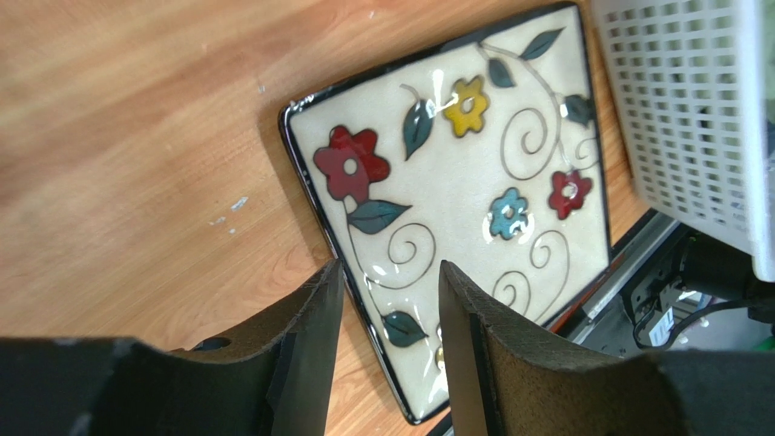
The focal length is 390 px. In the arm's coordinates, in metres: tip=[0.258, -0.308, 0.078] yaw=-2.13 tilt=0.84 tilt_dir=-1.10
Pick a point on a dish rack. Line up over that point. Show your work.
Dish rack: at (682, 46)
Going straight down, the gripper lands at: (338, 242)
Gap right in the picture ≈ 0.192 m
Gap up in the picture ≈ 0.107 m
Picture right, in the arm's axes = (cos(yaw), sin(yaw)) = (cos(-2.13), sin(-2.13)) = (-0.531, -0.848)
Picture up, in the arm's axes = (-sin(yaw), cos(yaw)) = (0.848, -0.531)
Move = gap right × picture right + gap up × picture up = 0.192 × (-0.531, -0.848) + 0.107 × (0.848, -0.531) = (-0.011, -0.220) m
Goal = tip + move = (0.258, -0.308) + (-0.011, -0.220) = (0.247, -0.528) m
Length of the move = √((-0.011)² + (-0.220)²) = 0.220 m
Lined up before moving (within 0.02 m)? 0.220 ≥ 0.02, so no
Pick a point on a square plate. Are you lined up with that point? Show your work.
Square plate: at (445, 153)
Going straight down, the gripper lands at: (338, 242)
Gap right in the picture ≈ 0.070 m
Gap up in the picture ≈ 0.044 m
Picture right, in the arm's axes = (cos(yaw), sin(yaw)) = (cos(-2.13), sin(-2.13)) = (-0.531, -0.848)
Picture up, in the arm's axes = (-sin(yaw), cos(yaw)) = (0.848, -0.531)
Move = gap right × picture right + gap up × picture up = 0.070 × (-0.531, -0.848) + 0.044 × (0.848, -0.531) = (0.000, -0.083) m
Goal = tip + move = (0.258, -0.308) + (0.000, -0.083) = (0.258, -0.391) m
Length of the move = √(0.000² + (-0.083)²) = 0.083 m
Lined up (within 0.02 m)? 0.083 ≥ 0.02, so no
